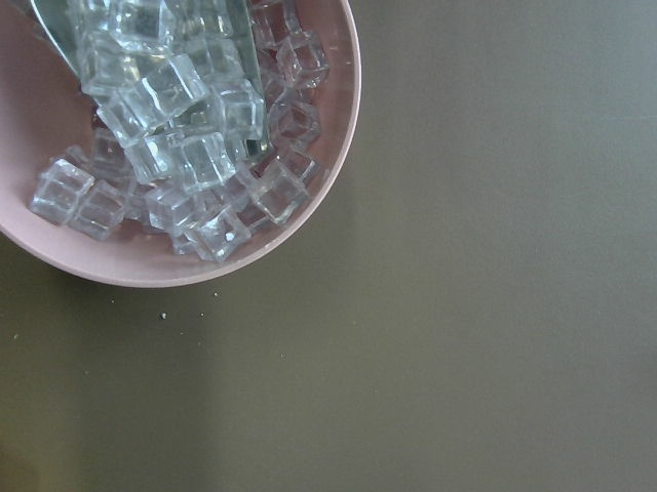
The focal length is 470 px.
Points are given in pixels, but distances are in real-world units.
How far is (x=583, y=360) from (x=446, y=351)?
0.099 m

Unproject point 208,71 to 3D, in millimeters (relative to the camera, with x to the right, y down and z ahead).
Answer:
(-59, -84, 230)

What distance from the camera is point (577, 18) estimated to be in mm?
325

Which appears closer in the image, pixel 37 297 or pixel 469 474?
pixel 37 297

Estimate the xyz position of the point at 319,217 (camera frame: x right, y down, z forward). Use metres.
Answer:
(-0.007, -0.018, 0.323)

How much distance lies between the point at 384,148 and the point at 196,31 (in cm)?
14.3

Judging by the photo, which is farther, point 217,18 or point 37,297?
point 37,297

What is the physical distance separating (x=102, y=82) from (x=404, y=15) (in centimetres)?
20.0

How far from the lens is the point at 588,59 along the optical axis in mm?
327

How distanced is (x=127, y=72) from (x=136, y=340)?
0.178 meters

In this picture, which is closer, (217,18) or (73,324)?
(217,18)

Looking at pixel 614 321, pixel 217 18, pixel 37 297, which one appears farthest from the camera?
pixel 614 321

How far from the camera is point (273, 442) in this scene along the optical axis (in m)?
0.328

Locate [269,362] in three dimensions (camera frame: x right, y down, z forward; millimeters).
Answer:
(-41, 81, 326)

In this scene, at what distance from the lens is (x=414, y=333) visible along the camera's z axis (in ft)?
1.083

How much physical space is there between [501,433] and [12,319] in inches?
13.54

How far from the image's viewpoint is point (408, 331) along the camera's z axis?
330 mm

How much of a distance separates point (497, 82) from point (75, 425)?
37.0cm

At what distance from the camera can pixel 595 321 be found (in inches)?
13.21

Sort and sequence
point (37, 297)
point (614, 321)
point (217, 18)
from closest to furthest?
1. point (217, 18)
2. point (37, 297)
3. point (614, 321)

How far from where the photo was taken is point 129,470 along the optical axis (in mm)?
324

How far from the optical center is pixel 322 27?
25.4cm

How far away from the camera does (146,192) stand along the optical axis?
249 millimetres
